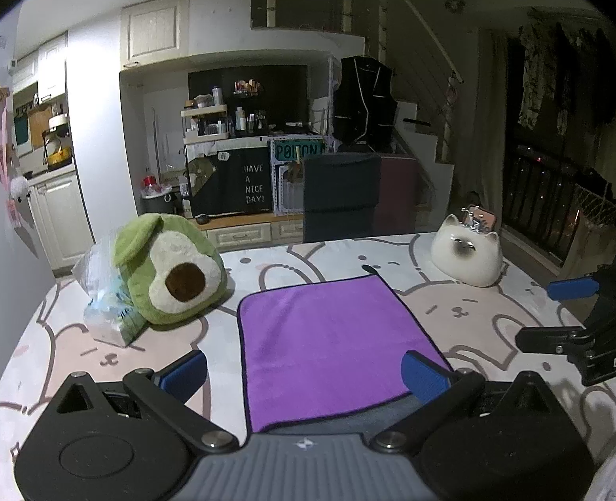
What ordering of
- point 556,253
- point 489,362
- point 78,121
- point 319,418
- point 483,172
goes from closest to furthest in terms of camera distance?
1. point 319,418
2. point 489,362
3. point 78,121
4. point 556,253
5. point 483,172

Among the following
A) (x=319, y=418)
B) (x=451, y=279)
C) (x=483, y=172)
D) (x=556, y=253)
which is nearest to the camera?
(x=319, y=418)

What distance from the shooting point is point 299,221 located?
2.309 m

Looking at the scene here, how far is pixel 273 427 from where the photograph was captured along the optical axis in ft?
0.953

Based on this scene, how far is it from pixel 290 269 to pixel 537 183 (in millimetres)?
2920

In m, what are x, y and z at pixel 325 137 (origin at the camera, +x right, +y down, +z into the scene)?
(0.133, -0.848, 2.096)

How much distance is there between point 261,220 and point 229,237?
275 millimetres

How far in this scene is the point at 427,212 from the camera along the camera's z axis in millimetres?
2555

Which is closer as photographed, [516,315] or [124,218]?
[516,315]

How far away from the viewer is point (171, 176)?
7.481 feet

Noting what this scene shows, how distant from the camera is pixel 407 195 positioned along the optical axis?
84.28 inches

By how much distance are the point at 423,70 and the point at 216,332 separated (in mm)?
2452

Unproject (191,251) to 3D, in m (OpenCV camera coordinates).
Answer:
(-0.197, -0.001, 0.475)

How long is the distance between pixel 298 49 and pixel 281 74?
46.3cm

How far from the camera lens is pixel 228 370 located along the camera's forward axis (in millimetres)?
384

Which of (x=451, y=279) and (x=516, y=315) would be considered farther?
(x=451, y=279)

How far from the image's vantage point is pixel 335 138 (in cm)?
202.4

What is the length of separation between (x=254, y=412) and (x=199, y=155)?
202.8 cm

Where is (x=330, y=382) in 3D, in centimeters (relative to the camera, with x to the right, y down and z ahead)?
(3.0, 17.4, 36.5)

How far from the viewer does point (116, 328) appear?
388 millimetres

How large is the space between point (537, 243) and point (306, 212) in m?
2.502

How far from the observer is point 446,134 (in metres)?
2.246
